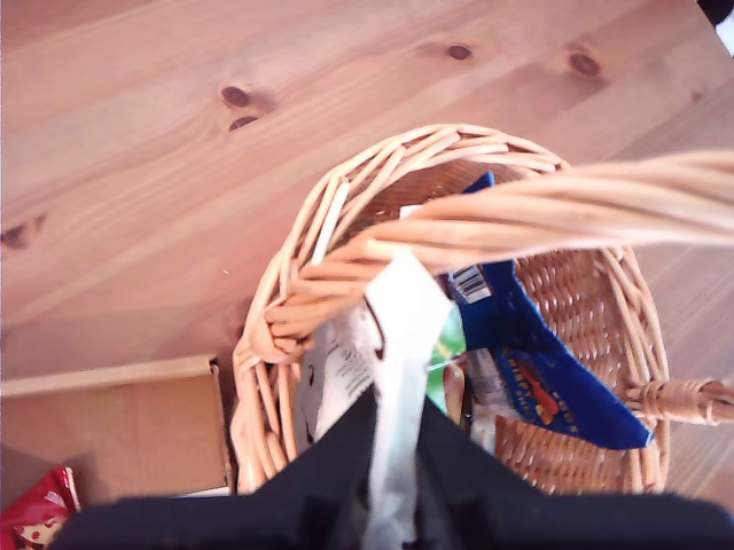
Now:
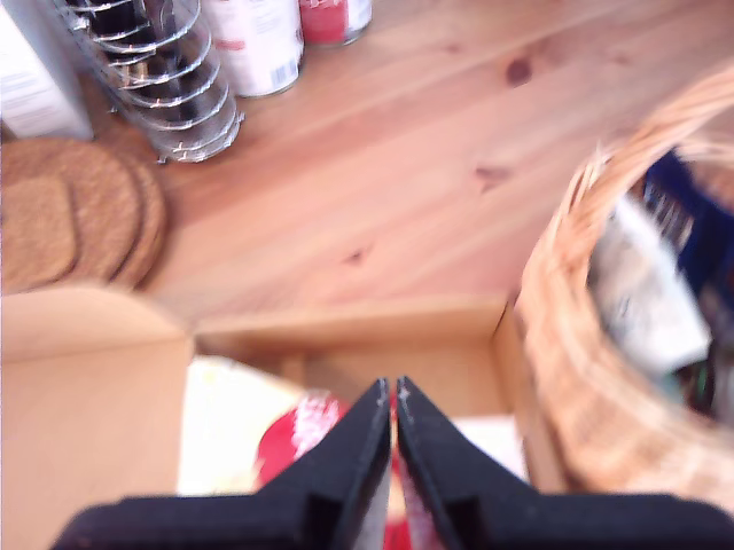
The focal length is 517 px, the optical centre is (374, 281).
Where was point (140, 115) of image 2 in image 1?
out of view
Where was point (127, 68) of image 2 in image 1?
out of view
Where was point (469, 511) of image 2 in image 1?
on the gripper
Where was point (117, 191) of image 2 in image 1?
out of view
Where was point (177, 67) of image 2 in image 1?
out of view
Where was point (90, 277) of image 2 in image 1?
out of view
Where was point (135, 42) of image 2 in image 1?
out of view
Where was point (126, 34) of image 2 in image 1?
out of view
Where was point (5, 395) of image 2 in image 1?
out of view
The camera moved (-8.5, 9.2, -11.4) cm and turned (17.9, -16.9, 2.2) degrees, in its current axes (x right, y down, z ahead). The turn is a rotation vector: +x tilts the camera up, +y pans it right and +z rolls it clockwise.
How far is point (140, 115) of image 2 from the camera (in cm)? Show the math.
Match in image 1: out of view, so can't triangulate
Depth ~ 42.2 cm
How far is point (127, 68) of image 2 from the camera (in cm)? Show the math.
Match in image 1: out of view, so can't triangulate
Depth ~ 39.8 cm
